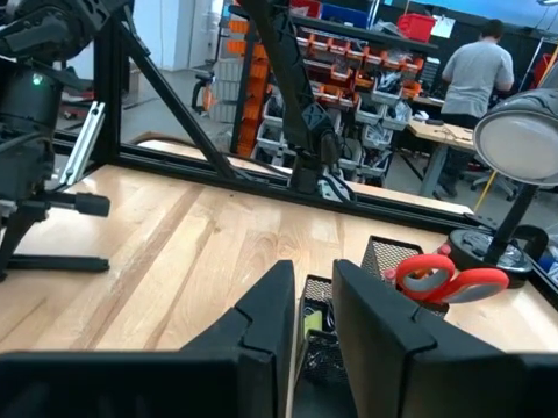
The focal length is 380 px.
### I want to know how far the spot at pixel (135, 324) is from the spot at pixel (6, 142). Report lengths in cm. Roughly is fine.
about 19 cm

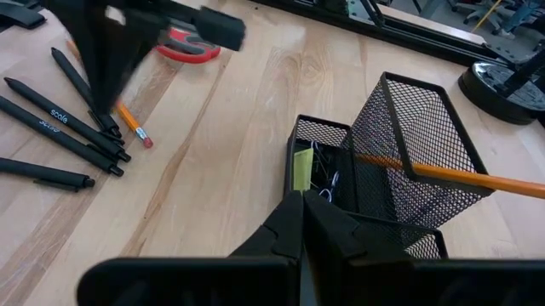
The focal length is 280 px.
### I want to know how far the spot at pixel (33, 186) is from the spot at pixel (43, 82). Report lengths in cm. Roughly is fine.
about 12 cm

